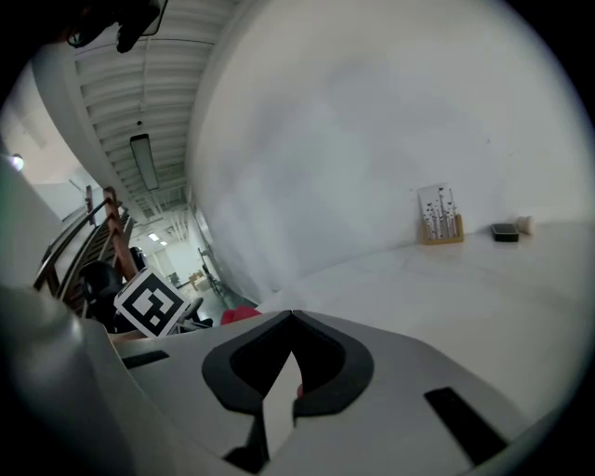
From this vantage point, how far off is the cloth located at (241, 315)?
1. 48.7 centimetres
2. 14.9 centimetres
3. 32.8 centimetres
4. 22.1 centimetres
4. 22.1 centimetres
From this vantage point, how far off is the spot at (295, 292)?
1. 35.8 centimetres
2. 20.7 centimetres
1. 35.8 centimetres
From this vantage point, how far off is the spot at (361, 246)?
1. 45.9 centimetres
2. 30.1 centimetres
1. 45.9 centimetres
